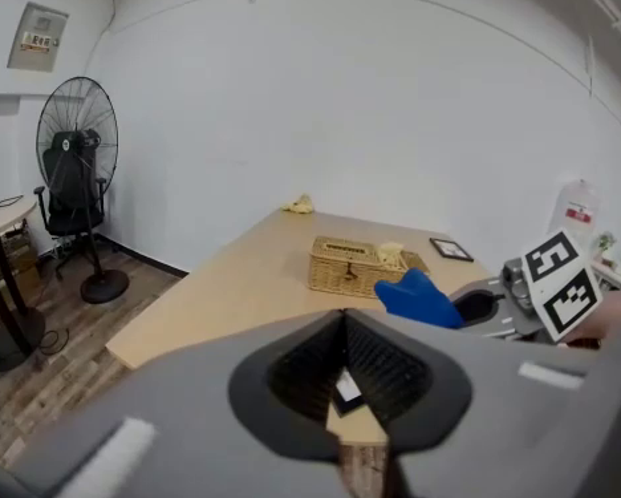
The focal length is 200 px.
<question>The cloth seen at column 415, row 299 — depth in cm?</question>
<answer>20.7 cm.</answer>
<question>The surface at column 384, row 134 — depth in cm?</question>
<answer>88.3 cm.</answer>
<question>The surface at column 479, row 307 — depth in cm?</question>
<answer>20.5 cm.</answer>
